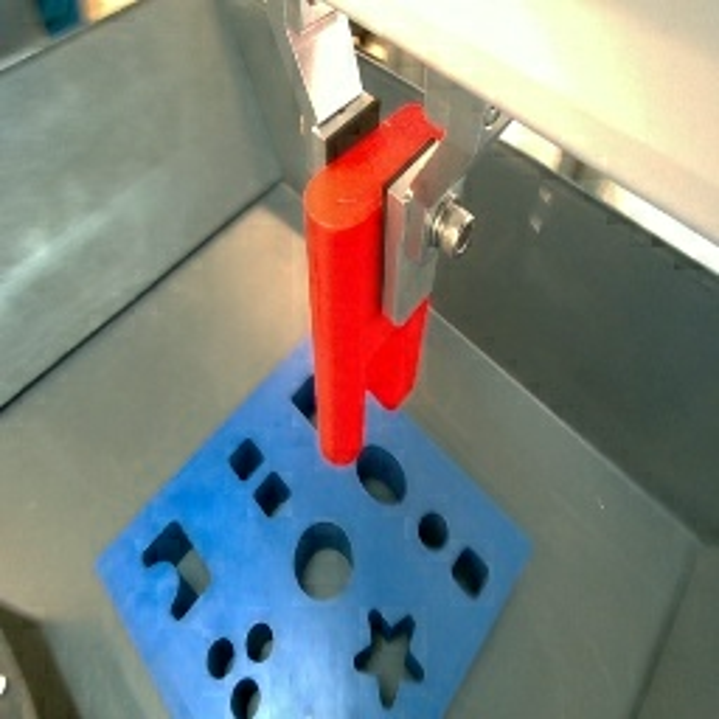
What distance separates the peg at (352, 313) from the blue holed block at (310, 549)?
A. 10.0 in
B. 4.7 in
A

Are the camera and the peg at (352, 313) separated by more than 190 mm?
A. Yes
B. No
B

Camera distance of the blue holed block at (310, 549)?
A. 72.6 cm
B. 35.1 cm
B

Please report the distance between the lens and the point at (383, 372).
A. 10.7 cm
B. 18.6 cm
B

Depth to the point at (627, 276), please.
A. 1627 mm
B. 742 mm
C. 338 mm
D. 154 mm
C

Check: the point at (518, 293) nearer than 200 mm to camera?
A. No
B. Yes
A

